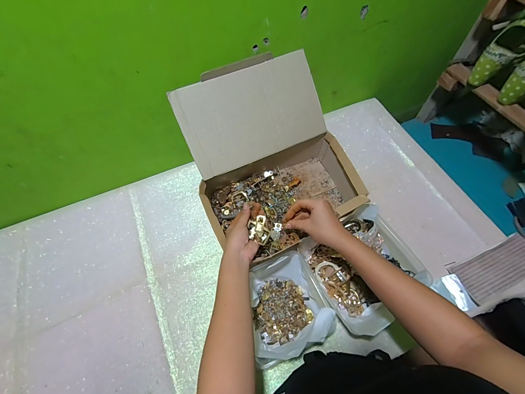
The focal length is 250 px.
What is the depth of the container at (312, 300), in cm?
48.1
